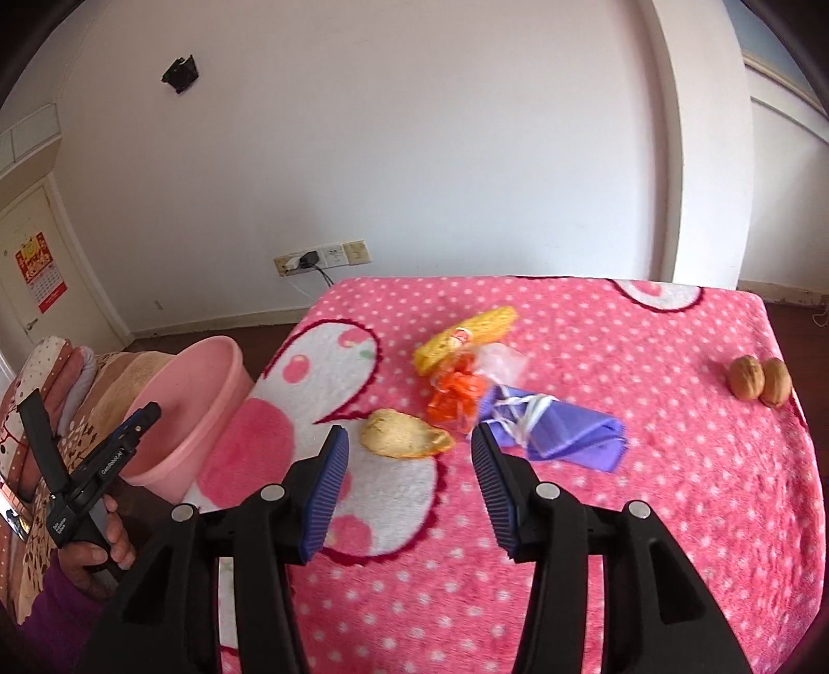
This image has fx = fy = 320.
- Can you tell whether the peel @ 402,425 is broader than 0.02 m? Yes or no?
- Yes
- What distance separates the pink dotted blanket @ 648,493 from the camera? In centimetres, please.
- Around 13.4 cm
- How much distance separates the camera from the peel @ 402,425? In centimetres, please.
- Around 21.4 cm
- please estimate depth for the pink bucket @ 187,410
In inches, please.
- Around 14.9 in
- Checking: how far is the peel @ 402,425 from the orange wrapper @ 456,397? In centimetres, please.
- Around 4.6 cm
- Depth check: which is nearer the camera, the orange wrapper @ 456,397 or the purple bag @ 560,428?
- The purple bag
